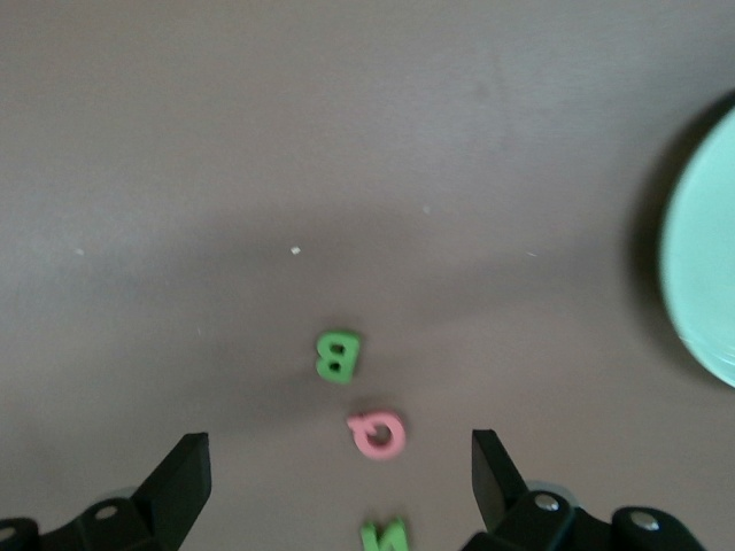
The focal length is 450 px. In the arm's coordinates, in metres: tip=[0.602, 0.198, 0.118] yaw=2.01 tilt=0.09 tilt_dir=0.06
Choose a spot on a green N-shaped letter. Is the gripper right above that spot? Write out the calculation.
Green N-shaped letter: pixel (396, 530)
Where the gripper would land: (356, 337)
Error right in the image ≈ 0.024 m
Error up in the image ≈ -0.141 m
Image right, in the arm's axes = (cos(yaw), sin(yaw)) = (cos(2.01), sin(2.01)) = (-0.425, 0.905)
Image up, in the arm's axes = (-sin(yaw), cos(yaw)) = (-0.905, -0.425)
Move = error right × image right + error up × image up = 0.024 × (-0.425, 0.905) + (-0.141) × (-0.905, -0.425) = (0.117, 0.082) m
Target = tip + move = (0.602, 0.198) + (0.117, 0.082) = (0.719, 0.280) m
Length of the move = √(0.117² + 0.082²) = 0.143 m
Lined up (within 0.02 m)? 0.143 ≥ 0.02, so no
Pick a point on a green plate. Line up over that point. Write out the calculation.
Green plate: pixel (697, 240)
Where the gripper would land: (356, 337)
Error right in the image ≈ 0.205 m
Error up in the image ≈ 0.058 m
Image right, in the arm's axes = (cos(yaw), sin(yaw)) = (cos(2.01), sin(2.01)) = (-0.425, 0.905)
Image up, in the arm's axes = (-sin(yaw), cos(yaw)) = (-0.905, -0.425)
Move = error right × image right + error up × image up = 0.205 × (-0.425, 0.905) + 0.058 × (-0.905, -0.425) = (-0.140, 0.161) m
Target = tip + move = (0.602, 0.198) + (-0.140, 0.161) = (0.462, 0.359) m
Length of the move = √((-0.140)² + 0.161²) = 0.213 m
Already lined up (within 0.02 m)? 0.213 ≥ 0.02, so no
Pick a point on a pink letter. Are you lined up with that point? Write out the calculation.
Pink letter: pixel (363, 424)
Where the gripper would land: (356, 337)
Error right in the image ≈ 0.003 m
Error up in the image ≈ -0.059 m
Image right, in the arm's axes = (cos(yaw), sin(yaw)) = (cos(2.01), sin(2.01)) = (-0.425, 0.905)
Image up, in the arm's axes = (-sin(yaw), cos(yaw)) = (-0.905, -0.425)
Move = error right × image right + error up × image up = 0.003 × (-0.425, 0.905) + (-0.059) × (-0.905, -0.425) = (0.052, 0.028) m
Target = tip + move = (0.602, 0.198) + (0.052, 0.028) = (0.654, 0.226) m
Length of the move = √(0.052² + 0.028²) = 0.059 m
Lined up (within 0.02 m)? 0.059 ≥ 0.02, so no
